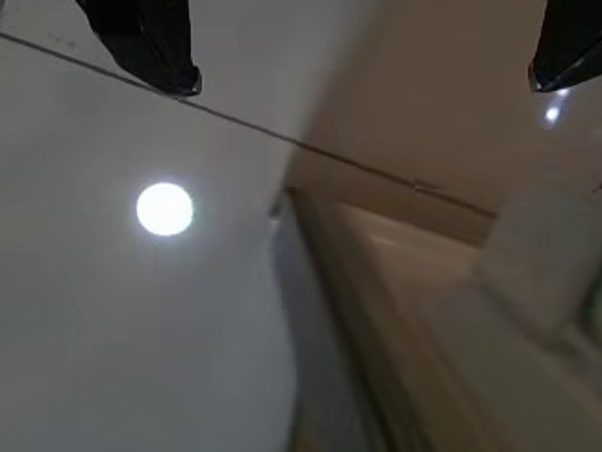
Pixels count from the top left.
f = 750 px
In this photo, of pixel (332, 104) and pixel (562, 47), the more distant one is pixel (332, 104).
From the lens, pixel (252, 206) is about 70.1 cm away.
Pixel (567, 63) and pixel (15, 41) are 62.5 cm apart.
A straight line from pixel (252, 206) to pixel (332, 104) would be 12.2 cm long.
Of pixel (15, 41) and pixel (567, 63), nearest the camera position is pixel (567, 63).
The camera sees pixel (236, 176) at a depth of 69.7 cm.
